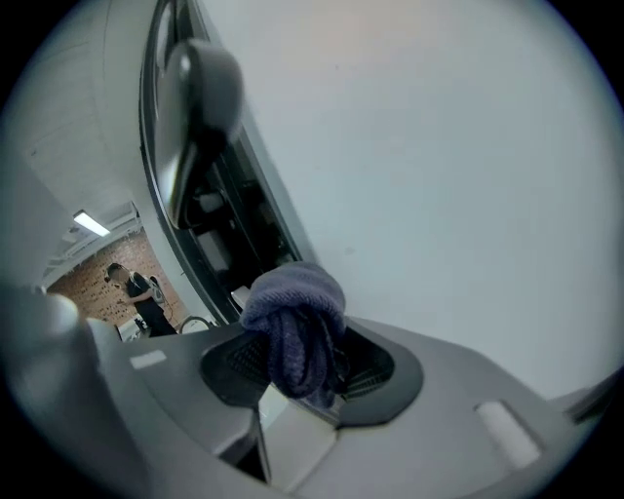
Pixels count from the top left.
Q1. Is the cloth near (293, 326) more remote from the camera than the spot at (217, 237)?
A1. no

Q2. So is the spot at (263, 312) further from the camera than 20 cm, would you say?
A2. no

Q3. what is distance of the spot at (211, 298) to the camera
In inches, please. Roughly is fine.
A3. 6 in

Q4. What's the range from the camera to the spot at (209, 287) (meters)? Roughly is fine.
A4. 0.16 m

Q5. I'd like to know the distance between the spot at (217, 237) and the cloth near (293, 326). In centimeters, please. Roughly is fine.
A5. 12 cm

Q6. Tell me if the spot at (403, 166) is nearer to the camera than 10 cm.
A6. yes

